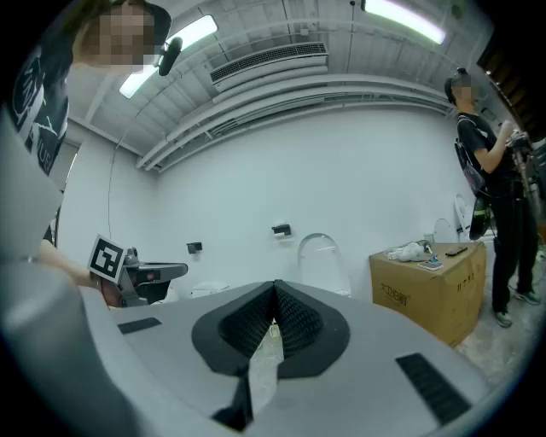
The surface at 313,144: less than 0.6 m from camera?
no

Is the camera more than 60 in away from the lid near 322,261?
no

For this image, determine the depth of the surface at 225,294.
approx. 8 cm

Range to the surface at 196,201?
approx. 160 cm

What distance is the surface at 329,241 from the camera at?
approx. 100 cm

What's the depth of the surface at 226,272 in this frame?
approx. 135 cm

